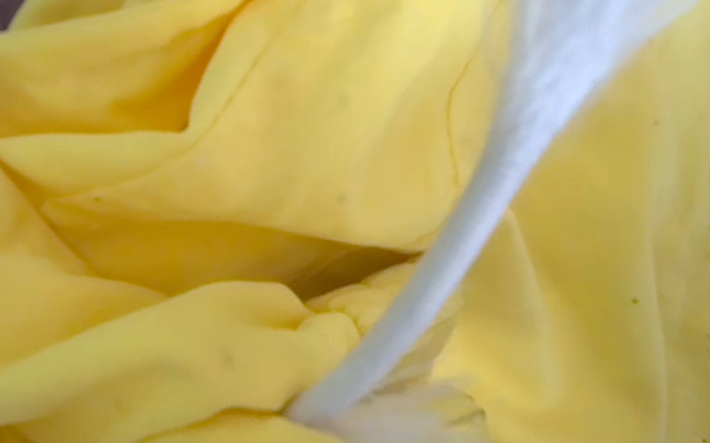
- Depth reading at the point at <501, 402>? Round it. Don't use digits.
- seventeen centimetres
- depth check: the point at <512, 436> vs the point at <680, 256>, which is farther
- the point at <680, 256>
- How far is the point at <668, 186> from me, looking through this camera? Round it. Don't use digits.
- twenty centimetres
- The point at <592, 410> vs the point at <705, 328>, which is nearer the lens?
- the point at <592, 410>
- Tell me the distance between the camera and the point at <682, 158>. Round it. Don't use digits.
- twenty-one centimetres
